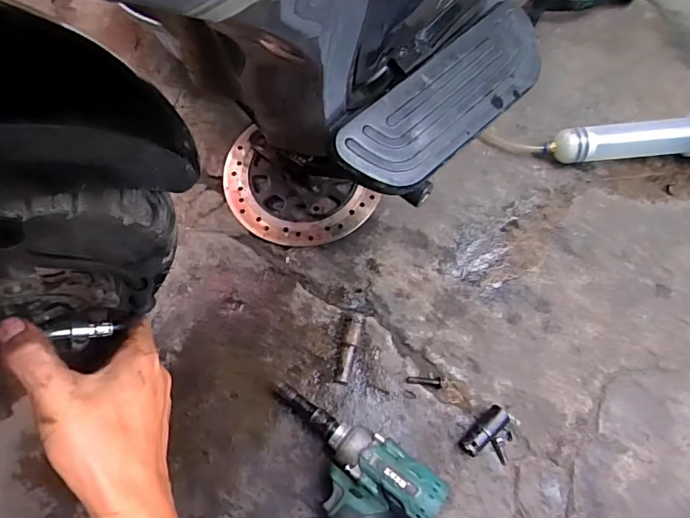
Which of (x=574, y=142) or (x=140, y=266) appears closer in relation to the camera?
(x=140, y=266)

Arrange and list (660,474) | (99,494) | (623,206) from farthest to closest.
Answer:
1. (623,206)
2. (660,474)
3. (99,494)

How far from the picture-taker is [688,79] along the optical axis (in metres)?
0.716

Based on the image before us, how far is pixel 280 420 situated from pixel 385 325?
0.163 m

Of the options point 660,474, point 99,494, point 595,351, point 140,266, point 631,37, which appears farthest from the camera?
point 631,37

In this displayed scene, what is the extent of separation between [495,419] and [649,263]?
27.4cm

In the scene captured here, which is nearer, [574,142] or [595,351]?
[595,351]

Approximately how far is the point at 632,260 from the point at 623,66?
0.323 m

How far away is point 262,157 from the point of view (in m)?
0.692

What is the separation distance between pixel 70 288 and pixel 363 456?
306 mm

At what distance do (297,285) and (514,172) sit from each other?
0.329m

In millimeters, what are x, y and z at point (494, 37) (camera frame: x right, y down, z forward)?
(111, -164, 375)

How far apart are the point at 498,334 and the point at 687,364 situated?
20.8 cm

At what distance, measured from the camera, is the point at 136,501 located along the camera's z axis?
0.293 m

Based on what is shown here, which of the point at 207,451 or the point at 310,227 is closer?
the point at 207,451

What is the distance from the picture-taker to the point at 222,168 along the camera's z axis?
688 mm

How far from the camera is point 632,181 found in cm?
67.5

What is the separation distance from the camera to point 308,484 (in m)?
0.539

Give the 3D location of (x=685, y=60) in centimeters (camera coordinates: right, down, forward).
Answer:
(49.8, -29.0, 73.5)

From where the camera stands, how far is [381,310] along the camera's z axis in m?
0.618

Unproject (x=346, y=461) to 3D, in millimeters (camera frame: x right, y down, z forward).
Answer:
(1, 200, 500)

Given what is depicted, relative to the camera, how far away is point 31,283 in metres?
0.315

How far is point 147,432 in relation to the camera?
0.318 m
